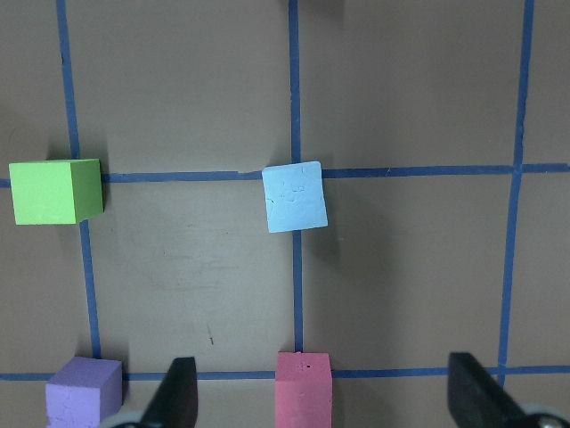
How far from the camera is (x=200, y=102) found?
436 mm

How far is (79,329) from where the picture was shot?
481 millimetres

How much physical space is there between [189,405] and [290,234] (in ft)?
1.077

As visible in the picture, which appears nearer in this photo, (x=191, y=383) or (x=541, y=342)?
(x=191, y=383)

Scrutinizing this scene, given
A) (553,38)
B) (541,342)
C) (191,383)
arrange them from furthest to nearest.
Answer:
(541,342) → (553,38) → (191,383)

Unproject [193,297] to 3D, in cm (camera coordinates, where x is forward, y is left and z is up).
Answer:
(47.3, 10.7, -9.3)

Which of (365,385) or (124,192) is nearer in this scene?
(124,192)

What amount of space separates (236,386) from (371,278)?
0.674 feet

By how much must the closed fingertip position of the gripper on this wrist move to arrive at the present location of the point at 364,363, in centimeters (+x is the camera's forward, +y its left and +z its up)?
(32.4, -7.8, -11.5)

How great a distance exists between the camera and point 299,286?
0.469 metres

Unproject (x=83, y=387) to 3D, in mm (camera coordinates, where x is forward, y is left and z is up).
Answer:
(432, 214, -180)

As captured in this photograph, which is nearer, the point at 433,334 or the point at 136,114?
the point at 136,114

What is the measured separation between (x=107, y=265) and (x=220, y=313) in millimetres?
139

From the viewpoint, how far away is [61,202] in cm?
39.6

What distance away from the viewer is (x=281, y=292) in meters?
0.471

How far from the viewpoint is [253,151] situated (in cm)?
44.4

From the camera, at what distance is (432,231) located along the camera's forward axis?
0.457 meters

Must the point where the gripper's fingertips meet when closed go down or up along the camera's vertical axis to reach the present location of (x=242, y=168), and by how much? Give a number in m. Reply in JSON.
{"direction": "up", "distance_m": 0.108}

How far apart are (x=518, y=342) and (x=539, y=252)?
0.356ft

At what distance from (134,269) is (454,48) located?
0.419m

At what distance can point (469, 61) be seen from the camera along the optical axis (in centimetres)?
42.6

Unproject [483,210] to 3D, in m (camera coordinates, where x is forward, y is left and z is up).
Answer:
(0.452, -0.214, 0.005)

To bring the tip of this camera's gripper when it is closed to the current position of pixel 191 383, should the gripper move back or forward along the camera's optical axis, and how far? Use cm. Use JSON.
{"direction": "back", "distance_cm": 2.2}

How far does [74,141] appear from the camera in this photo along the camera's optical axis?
44.4 centimetres

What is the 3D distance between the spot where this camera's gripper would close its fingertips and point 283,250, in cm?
30.3

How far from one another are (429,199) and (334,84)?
0.161m

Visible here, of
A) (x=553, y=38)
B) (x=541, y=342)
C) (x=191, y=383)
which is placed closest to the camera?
(x=191, y=383)
